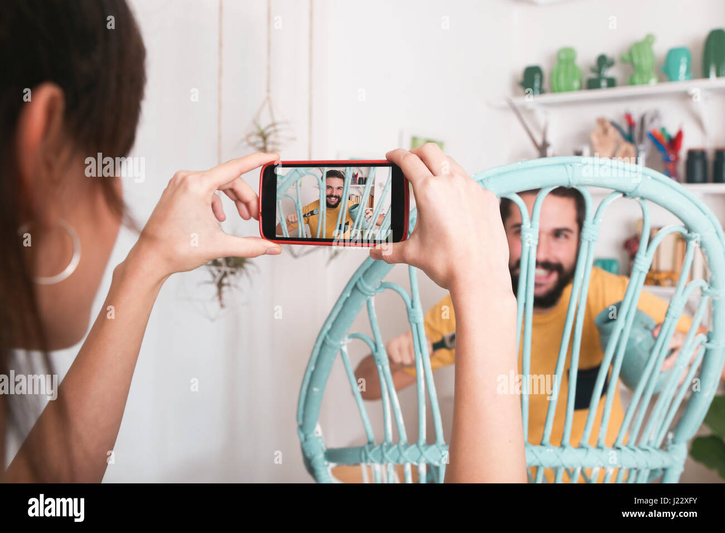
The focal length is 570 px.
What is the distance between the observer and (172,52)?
1.19 m

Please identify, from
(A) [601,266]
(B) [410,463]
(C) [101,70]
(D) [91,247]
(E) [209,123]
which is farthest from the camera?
(A) [601,266]

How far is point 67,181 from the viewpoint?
2.10 ft

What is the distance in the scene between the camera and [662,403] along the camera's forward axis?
740mm

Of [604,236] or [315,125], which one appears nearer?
[315,125]

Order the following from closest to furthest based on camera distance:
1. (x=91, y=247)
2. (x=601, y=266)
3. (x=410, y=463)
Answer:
(x=410, y=463) < (x=91, y=247) < (x=601, y=266)

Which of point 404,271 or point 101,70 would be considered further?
point 404,271

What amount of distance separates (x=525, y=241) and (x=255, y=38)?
3.42ft

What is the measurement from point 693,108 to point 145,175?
1936 mm

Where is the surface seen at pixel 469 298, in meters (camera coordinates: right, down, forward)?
(0.09, 0.03, 0.47)

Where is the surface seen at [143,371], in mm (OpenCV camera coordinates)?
(-460, 219, 1185)

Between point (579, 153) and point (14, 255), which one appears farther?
point (579, 153)

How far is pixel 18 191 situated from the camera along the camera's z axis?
508mm

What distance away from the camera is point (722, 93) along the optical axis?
202cm

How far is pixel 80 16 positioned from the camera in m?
0.57

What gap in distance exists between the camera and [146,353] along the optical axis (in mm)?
1189

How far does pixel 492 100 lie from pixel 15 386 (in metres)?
2.23

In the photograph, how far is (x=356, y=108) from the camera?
5.37 ft

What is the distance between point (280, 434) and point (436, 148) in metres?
1.21

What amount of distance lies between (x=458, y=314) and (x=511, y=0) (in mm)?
2346

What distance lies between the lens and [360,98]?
64.9 inches

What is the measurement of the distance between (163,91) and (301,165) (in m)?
0.72

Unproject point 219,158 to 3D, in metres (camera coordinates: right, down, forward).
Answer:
(-0.33, -0.25, 1.30)
